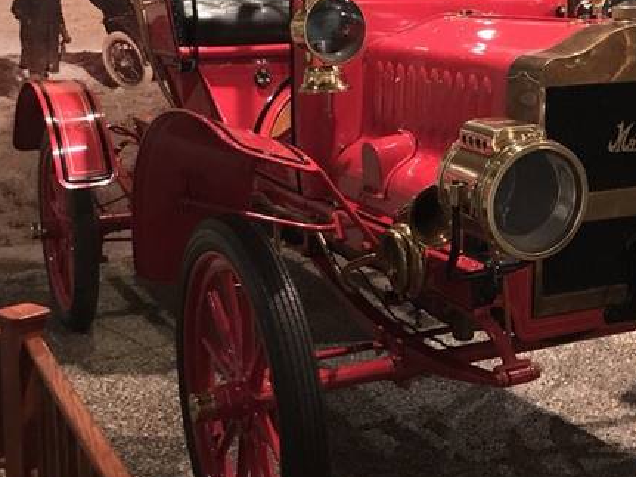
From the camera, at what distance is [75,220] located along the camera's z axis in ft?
11.9

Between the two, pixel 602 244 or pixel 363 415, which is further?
pixel 363 415

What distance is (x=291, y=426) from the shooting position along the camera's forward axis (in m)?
2.06

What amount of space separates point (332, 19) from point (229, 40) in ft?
3.58

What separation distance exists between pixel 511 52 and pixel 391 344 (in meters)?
0.74

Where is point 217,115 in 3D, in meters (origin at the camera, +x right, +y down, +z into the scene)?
(-0.31, -0.38, 3.24)

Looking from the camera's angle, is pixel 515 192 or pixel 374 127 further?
pixel 374 127

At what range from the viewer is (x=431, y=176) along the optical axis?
2.39 metres

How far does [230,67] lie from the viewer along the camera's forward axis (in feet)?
11.1

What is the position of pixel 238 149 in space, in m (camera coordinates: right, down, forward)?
(-0.18, -0.20, 2.31)

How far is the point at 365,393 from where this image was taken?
130 inches

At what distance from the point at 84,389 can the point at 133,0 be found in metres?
1.35

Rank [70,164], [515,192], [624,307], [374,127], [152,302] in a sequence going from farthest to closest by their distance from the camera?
1. [152,302]
2. [70,164]
3. [374,127]
4. [624,307]
5. [515,192]

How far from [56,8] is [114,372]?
1.96m

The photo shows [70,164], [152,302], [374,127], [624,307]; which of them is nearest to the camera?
[624,307]

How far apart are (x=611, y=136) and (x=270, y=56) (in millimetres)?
1537

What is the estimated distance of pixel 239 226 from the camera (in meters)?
2.32

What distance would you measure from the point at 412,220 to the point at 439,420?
119 centimetres

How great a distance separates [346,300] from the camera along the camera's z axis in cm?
266

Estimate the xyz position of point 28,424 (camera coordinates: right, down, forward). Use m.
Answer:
(-0.66, 0.42, 2.46)

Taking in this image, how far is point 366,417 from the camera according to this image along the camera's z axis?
311cm

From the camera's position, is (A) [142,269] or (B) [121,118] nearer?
(A) [142,269]

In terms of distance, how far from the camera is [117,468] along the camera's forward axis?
5.98 feet
